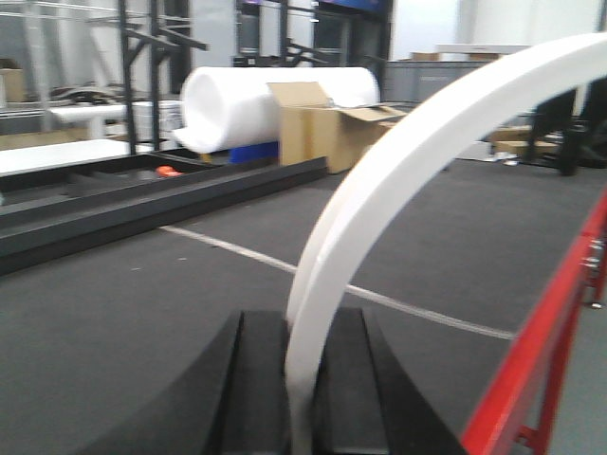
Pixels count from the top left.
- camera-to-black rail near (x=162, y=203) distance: 120.2 cm
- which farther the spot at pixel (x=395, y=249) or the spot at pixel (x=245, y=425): the spot at pixel (x=395, y=249)
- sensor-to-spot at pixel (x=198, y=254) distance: 105.0 cm
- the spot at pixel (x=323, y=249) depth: 9.7 cm
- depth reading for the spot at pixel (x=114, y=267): 98.1 cm
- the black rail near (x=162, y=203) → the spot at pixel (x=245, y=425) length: 116.8 cm
